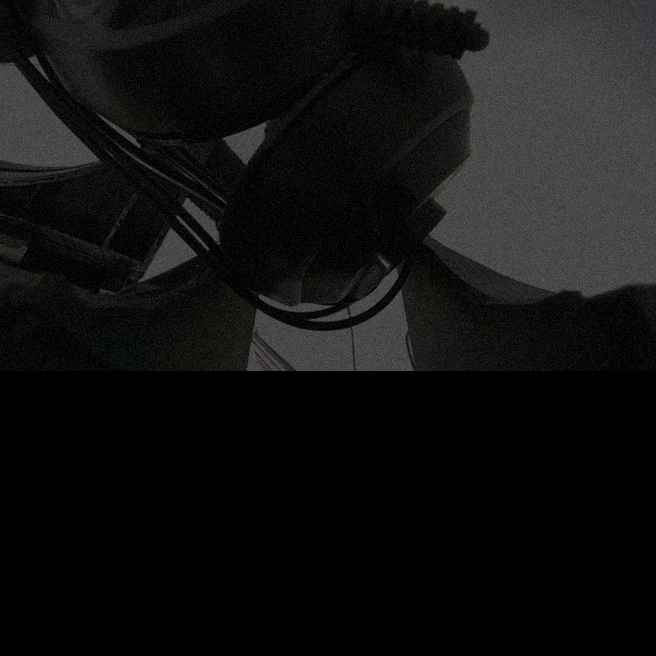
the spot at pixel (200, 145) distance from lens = 19.5 centimetres
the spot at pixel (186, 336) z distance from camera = 6.7 centimetres
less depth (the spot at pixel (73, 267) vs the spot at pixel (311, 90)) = the spot at pixel (311, 90)
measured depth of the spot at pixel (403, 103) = 7.7 centimetres
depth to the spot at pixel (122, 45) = 6.7 centimetres
